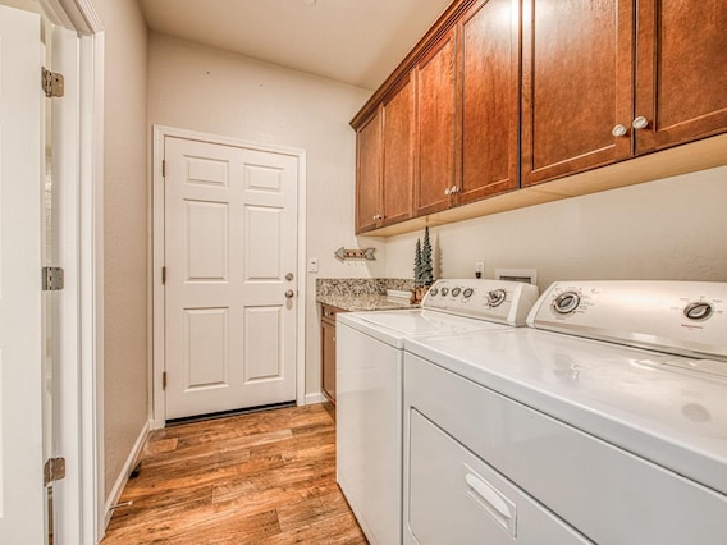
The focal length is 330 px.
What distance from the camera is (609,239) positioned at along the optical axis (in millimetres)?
1220

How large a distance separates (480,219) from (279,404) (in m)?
2.04

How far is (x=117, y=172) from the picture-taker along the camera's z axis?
1612 mm

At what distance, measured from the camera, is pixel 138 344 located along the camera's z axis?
2.03m

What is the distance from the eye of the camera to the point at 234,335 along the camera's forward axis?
249 cm

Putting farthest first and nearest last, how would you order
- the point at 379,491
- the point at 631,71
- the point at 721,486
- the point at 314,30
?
the point at 314,30, the point at 379,491, the point at 631,71, the point at 721,486

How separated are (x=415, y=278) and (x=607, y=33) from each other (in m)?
1.52

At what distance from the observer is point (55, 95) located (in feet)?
4.11

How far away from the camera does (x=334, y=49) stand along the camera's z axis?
2.35 meters

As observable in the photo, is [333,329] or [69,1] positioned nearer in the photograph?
[69,1]

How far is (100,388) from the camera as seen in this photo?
1352 mm

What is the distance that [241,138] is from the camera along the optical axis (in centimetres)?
249

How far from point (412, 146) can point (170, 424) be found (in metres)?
2.47

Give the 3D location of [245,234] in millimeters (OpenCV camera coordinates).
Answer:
(-893, -286, 2517)

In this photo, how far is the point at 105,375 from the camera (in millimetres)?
1431

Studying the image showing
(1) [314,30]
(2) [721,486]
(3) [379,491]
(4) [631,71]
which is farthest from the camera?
(1) [314,30]

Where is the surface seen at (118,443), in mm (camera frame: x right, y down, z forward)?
(-1159, 811, 1591)

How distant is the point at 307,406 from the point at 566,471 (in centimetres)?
235

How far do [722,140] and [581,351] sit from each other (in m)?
0.60

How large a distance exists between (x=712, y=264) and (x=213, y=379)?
107 inches

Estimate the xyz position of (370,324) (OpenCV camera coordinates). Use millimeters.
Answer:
(30, 204, 1293)

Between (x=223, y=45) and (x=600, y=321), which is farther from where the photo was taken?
(x=223, y=45)
